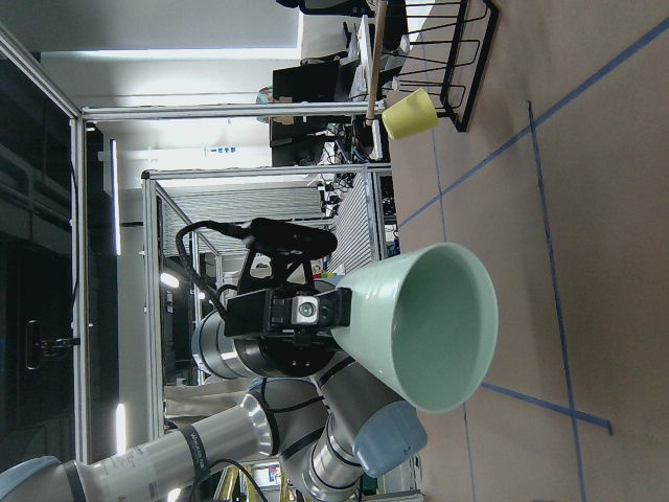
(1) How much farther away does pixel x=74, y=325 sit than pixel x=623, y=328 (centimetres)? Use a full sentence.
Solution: The distance from the camera to pixel x=74, y=325 minus the distance to pixel x=623, y=328 comes out to 74.2 cm.
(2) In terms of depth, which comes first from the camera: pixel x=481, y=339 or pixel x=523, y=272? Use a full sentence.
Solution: In this photo, of pixel x=481, y=339 and pixel x=523, y=272, the one closer to the camera is pixel x=481, y=339.
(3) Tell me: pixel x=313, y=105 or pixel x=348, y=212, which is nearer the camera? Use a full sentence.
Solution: Out of pixel x=313, y=105 and pixel x=348, y=212, closest to the camera is pixel x=313, y=105.
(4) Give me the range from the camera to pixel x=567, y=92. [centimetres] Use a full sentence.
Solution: In camera coordinates, pixel x=567, y=92 has a depth of 60.6 cm.
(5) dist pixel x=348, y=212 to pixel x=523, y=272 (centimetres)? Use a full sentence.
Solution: Going straight from pixel x=348, y=212 to pixel x=523, y=272 covers 183.5 cm.
